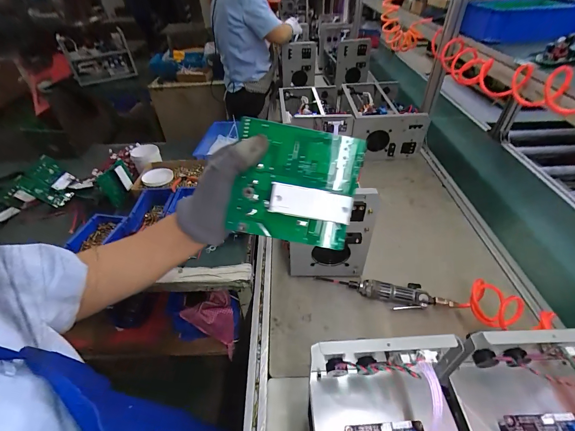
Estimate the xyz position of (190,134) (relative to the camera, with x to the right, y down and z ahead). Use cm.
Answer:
(-52.7, -43.8, 155.6)

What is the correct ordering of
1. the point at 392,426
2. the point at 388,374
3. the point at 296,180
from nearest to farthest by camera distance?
1. the point at 296,180
2. the point at 392,426
3. the point at 388,374

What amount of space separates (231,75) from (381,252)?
4.335 feet

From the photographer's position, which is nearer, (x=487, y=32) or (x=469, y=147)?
(x=487, y=32)

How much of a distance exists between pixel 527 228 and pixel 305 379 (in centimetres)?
95.4

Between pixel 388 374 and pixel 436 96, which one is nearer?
pixel 388 374

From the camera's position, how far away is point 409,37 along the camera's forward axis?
1.06 meters

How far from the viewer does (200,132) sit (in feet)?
5.14

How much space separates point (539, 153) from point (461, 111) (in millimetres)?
363

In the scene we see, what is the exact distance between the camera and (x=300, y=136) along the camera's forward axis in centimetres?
30.1

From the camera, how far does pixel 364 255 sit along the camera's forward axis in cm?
66.8

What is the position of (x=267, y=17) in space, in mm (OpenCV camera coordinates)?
(-90, -894, 1295)

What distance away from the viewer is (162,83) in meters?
1.95

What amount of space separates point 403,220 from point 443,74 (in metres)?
0.55

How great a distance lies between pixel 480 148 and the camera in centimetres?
128.7

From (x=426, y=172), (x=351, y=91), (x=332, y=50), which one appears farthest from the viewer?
(x=332, y=50)

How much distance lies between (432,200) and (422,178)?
122mm

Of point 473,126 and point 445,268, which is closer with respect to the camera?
point 445,268

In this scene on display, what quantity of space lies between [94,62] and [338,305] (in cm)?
227.3

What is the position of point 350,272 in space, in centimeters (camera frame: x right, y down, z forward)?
(15.7, 14.1, 70.9)

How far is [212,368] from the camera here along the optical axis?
96.6 centimetres

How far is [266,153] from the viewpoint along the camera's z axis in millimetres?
298

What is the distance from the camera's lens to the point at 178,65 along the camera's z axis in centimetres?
201.7
